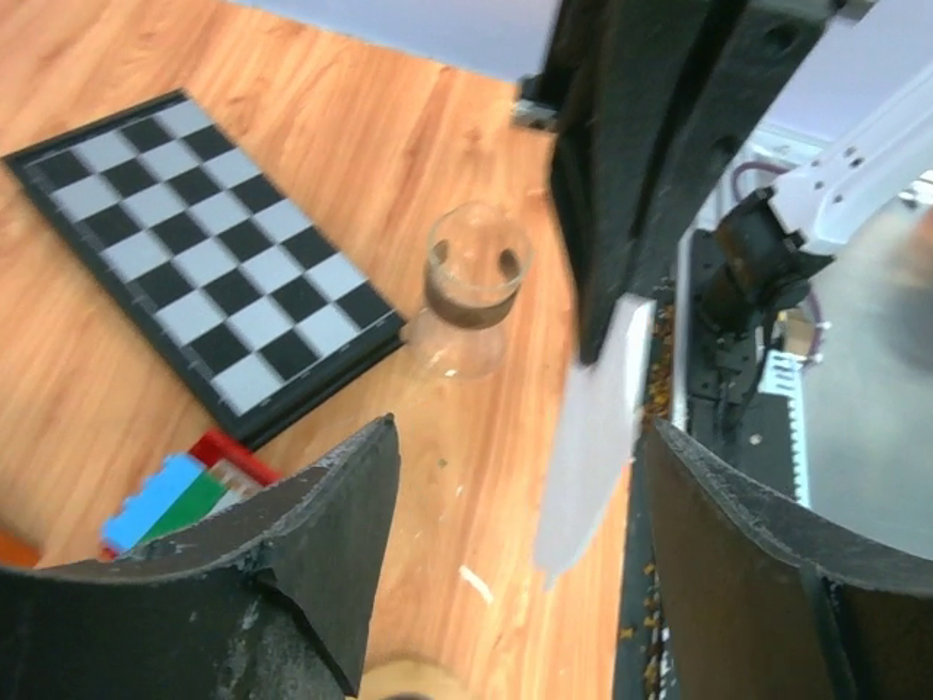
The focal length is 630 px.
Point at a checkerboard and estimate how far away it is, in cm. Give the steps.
Position in the image: (268, 321)
Edges: (129, 312), (277, 188)
Apparent size = √((277 - 129)² + (312 - 188)²) = 193 px
Physical size ≈ 15.8 cm
Depth = focal length × physical size / apparent size = 630 × 15.8 / 193 = 51.6 cm
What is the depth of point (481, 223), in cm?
47.4
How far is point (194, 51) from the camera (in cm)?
64.9
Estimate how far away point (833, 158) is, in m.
0.460
